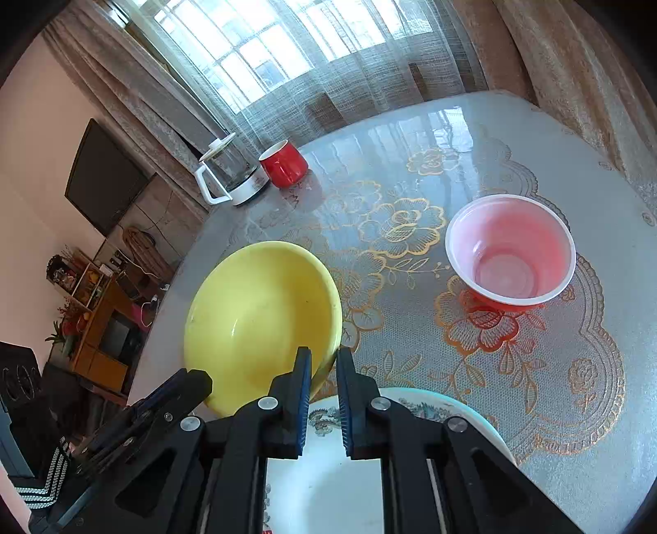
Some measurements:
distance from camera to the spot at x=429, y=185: 314mm
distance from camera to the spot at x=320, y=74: 687mm
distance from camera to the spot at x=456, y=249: 181mm
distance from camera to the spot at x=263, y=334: 175mm
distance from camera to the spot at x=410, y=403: 136mm
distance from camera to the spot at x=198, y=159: 875mm
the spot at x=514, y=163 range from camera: 255mm
